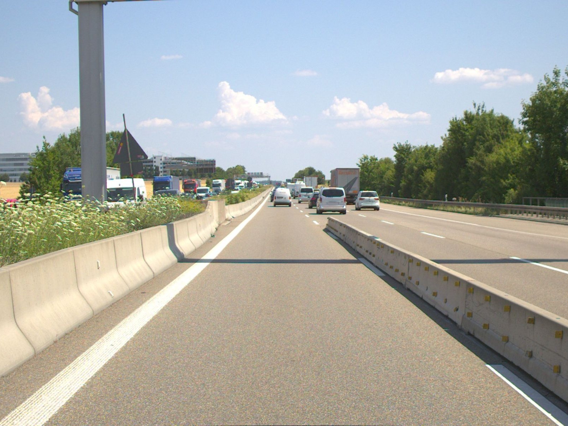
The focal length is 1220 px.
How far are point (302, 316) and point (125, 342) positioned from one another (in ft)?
11.0

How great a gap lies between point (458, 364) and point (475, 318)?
6.83 feet

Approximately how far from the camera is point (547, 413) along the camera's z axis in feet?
27.9

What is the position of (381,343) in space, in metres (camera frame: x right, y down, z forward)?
(0.99, 1.32, 12.37)

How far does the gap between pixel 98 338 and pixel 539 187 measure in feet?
227

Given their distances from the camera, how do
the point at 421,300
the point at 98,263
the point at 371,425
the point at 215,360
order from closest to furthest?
the point at 371,425
the point at 215,360
the point at 98,263
the point at 421,300

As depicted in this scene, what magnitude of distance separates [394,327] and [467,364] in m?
3.06

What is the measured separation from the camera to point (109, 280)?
52.9 ft

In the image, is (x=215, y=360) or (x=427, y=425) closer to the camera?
(x=427, y=425)

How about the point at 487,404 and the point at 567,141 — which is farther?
the point at 567,141

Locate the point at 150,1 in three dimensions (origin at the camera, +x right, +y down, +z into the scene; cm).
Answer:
(-293, -462, 2672)

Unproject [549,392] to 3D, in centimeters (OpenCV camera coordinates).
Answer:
(206, 138, 944)

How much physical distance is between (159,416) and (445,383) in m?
2.58

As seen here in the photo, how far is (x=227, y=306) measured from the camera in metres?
16.1

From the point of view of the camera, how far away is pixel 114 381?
976 cm

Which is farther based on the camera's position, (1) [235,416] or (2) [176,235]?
(2) [176,235]

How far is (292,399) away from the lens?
9.06 meters

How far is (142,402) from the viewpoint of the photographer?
29.1 ft

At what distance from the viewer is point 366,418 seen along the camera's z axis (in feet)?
27.1

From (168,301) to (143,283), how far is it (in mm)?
1794

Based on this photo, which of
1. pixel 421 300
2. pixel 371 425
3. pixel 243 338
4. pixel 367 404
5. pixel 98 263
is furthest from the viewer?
pixel 421 300

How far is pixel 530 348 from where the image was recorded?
10356mm

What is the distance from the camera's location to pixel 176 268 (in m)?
23.6
